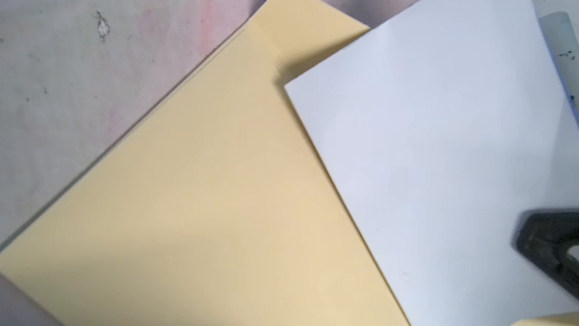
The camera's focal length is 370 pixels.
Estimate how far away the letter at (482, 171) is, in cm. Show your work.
Physical span ≈ 12.6 cm
Edges: (397, 15), (560, 314)
Span in the image = sqrt((560 - 397)^2 + (314 - 15)^2) = 341 px
Distance from the camera = focal length * physical span / span in the image = 370 * 12.6 / 341 = 13.7 cm
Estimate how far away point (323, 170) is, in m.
0.137
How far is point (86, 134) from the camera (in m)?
0.103
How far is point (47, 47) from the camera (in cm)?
10.3
